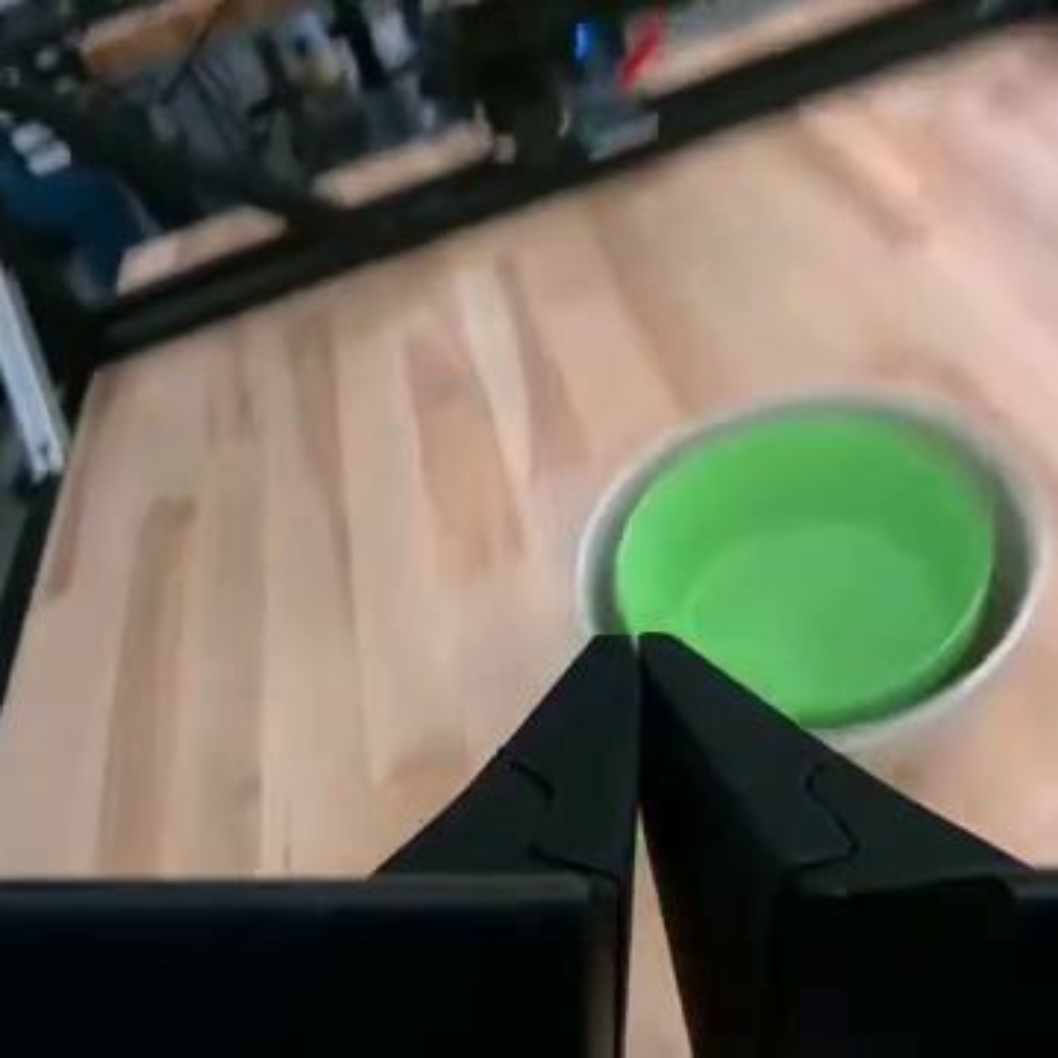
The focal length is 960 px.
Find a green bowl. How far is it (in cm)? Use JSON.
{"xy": [809, 530], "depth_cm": 36.8}
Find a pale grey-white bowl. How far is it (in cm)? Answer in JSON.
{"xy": [894, 736], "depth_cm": 30.9}
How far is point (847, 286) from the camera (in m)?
0.514
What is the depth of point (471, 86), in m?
0.636
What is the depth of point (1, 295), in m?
0.621
